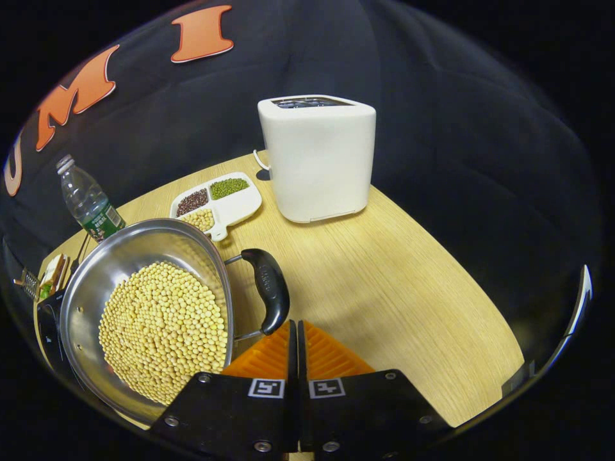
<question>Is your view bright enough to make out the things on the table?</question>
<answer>Yes, the table is well lit and the things on it are easy to make out.</answer>
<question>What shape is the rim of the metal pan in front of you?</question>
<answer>Round</answer>
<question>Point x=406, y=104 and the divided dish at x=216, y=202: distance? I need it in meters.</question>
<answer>approx 0.590 m</answer>
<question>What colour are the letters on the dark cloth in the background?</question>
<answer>Orange</answer>
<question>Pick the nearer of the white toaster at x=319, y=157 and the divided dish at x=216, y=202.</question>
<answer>Looks like the white toaster.</answer>
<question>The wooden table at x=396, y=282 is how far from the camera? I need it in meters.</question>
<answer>Roughly 0.186 m from the viewpoint.</answer>
